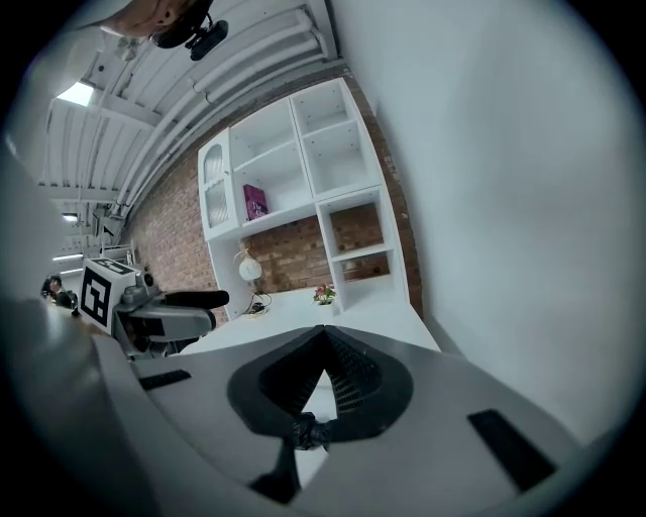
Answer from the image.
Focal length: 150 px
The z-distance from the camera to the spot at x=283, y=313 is 85.0 cm.
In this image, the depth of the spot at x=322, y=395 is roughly 37.8 cm.
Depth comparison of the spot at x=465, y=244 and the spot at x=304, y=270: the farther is the spot at x=304, y=270.
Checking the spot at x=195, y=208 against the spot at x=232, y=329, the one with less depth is the spot at x=232, y=329.
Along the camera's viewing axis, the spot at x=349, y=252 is 72.4 cm out.
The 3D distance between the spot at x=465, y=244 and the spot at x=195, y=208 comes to 199.9 cm.
